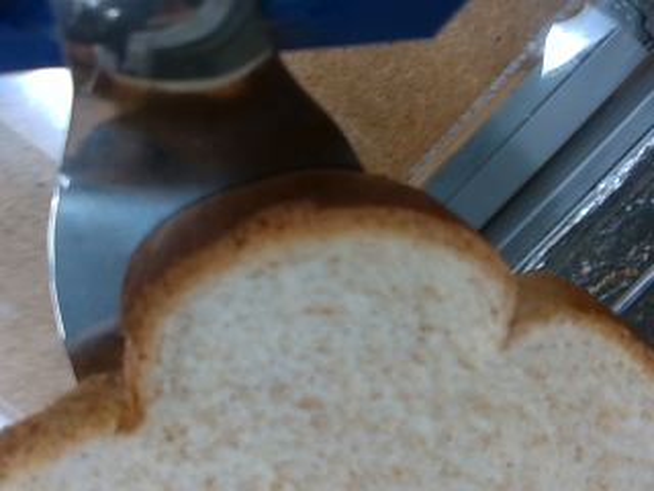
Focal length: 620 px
(1) I need to know which is nearer the camera, the spot at pixel (x=287, y=62) or the spot at pixel (x=520, y=252).
Solution: The spot at pixel (x=520, y=252) is nearer.
(2) the depth at the spot at pixel (x=442, y=103) (inches)? Roughly is fine.
Solution: The spot at pixel (x=442, y=103) sits about 10 inches away.
(3) Estimate depth: the spot at pixel (x=626, y=254). I need it in inches. Roughly is fine.
Solution: 8 inches or so.
